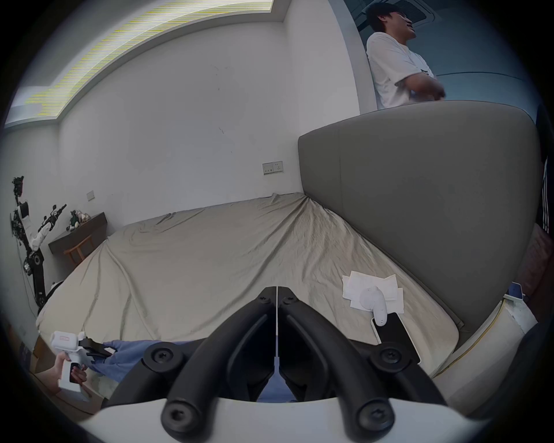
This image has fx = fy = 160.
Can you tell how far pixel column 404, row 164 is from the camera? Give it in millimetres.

353 millimetres

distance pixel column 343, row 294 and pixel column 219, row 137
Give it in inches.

56.0 inches

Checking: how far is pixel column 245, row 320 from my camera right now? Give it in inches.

2.7 inches

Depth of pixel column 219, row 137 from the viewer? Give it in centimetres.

124.0 centimetres

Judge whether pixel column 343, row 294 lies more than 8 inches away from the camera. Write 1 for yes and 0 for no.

1

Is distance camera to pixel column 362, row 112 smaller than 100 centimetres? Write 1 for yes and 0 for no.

1

